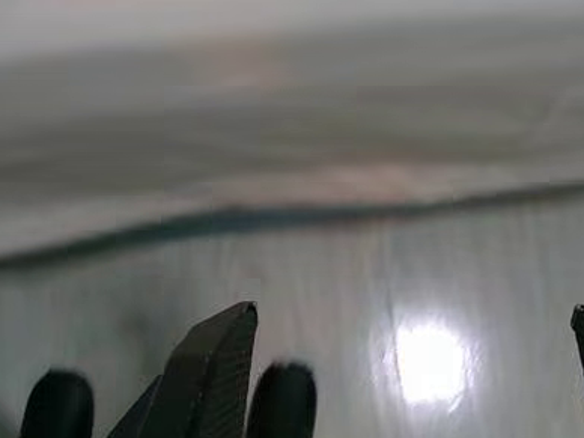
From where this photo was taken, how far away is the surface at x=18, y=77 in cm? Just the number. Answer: 27.7
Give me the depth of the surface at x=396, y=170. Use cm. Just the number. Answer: 42.8
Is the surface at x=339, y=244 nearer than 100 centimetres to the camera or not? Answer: Yes.
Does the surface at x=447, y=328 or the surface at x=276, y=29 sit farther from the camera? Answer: surface at x=447, y=328
